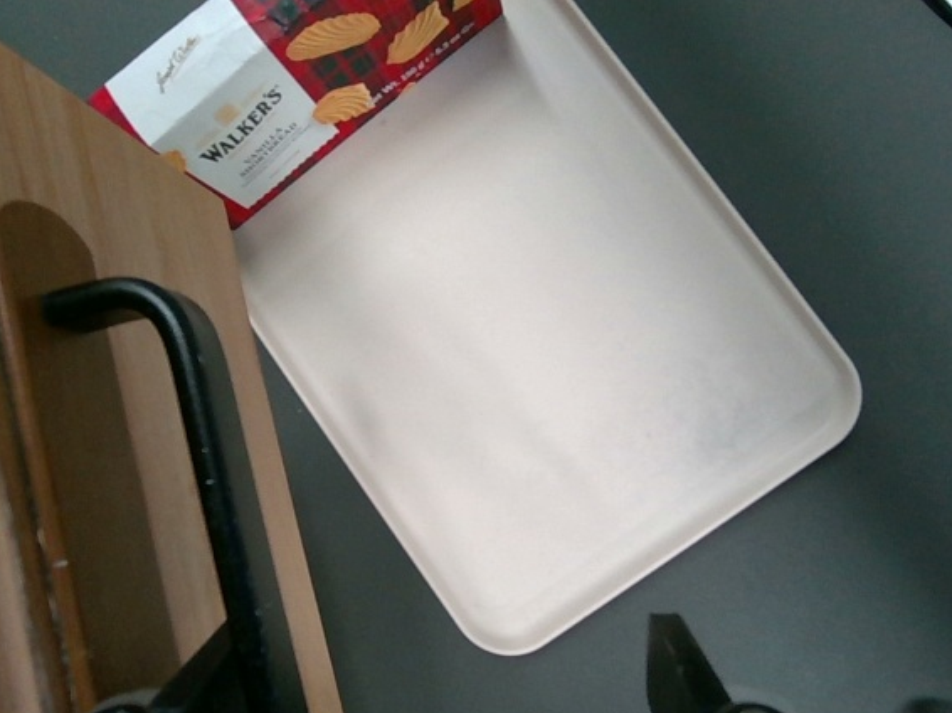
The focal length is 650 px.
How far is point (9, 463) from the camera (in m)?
0.124
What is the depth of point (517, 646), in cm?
38.5
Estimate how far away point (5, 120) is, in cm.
15.1
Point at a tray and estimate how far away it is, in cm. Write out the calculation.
Pixel: (544, 342)
Edge pixels: (372, 122), (692, 544)
Size in the image = sqrt((692 - 372)**2 + (544 - 122)**2) = 530 px
Actual size ~ 31.7 cm
Depth = focal length * actual size / size in the image = 650 * 31.7 / 530 = 38.9 cm
